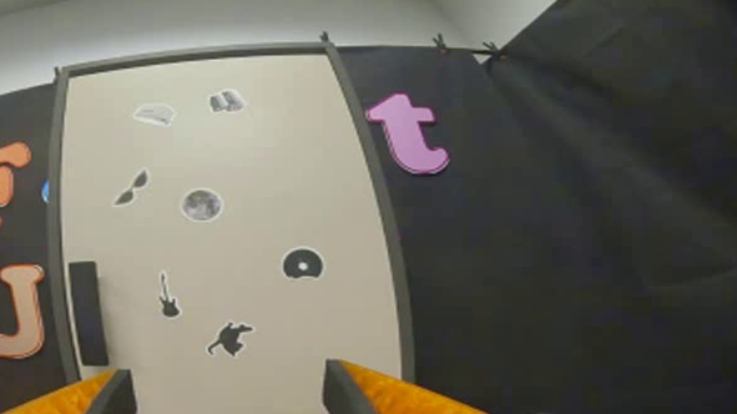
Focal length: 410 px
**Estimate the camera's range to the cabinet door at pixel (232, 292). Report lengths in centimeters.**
40.3 centimeters

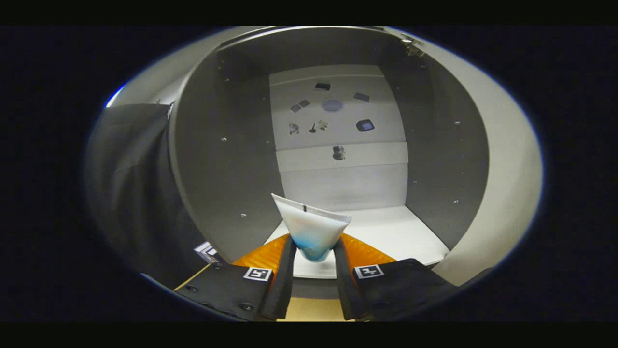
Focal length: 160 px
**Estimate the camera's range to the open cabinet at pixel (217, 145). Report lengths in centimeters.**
22.4 centimeters

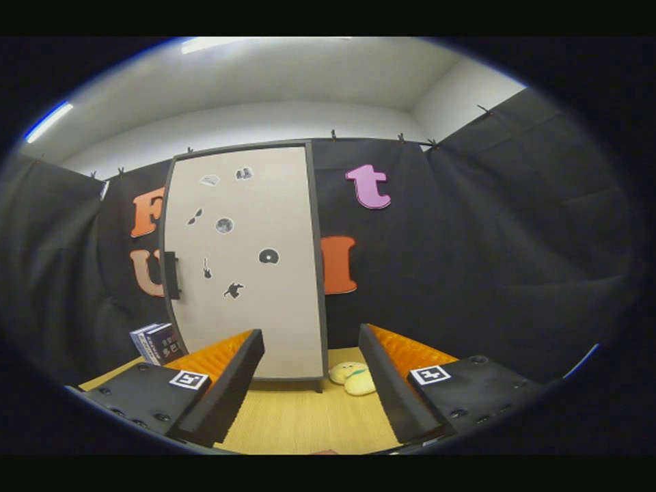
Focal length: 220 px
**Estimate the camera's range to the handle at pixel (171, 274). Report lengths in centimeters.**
41.9 centimeters

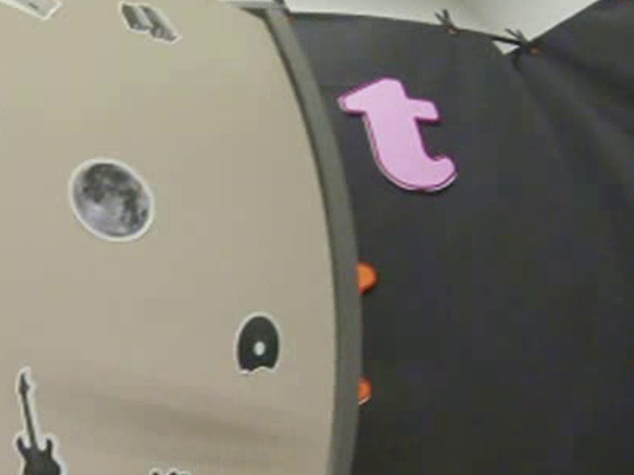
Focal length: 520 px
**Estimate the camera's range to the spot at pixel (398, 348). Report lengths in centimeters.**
87.0 centimeters

